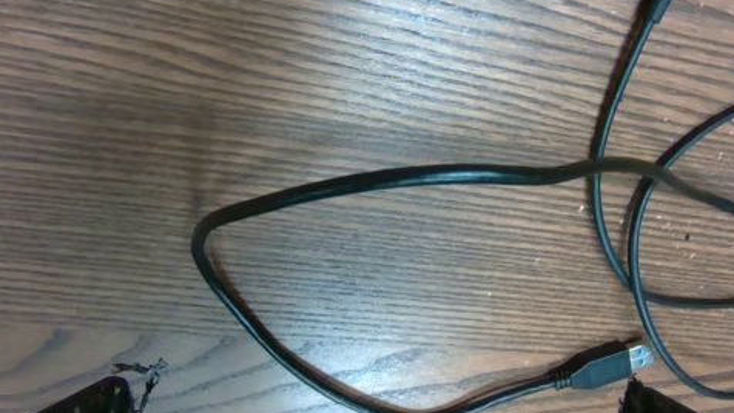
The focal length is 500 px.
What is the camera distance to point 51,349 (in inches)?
7.69

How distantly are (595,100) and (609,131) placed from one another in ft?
0.046

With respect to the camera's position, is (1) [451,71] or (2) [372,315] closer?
(1) [451,71]

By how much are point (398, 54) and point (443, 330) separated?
0.114m

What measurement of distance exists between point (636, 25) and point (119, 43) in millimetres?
180

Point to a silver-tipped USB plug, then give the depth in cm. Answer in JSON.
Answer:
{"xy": [614, 364], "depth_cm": 22.0}

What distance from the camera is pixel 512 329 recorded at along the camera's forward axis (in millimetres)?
216

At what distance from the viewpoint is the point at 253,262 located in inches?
7.62

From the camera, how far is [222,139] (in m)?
0.179

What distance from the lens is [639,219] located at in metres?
0.204

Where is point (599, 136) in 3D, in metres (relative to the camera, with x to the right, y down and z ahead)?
(0.091, -0.027, 0.193)

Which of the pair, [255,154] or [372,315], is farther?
[372,315]

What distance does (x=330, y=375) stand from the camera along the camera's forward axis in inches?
8.37

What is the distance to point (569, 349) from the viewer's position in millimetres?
223

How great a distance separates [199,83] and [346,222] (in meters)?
0.071

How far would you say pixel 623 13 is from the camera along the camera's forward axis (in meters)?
0.181

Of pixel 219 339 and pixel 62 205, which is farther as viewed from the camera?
pixel 219 339

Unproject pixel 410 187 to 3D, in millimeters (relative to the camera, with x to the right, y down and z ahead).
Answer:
(17, -7, 192)
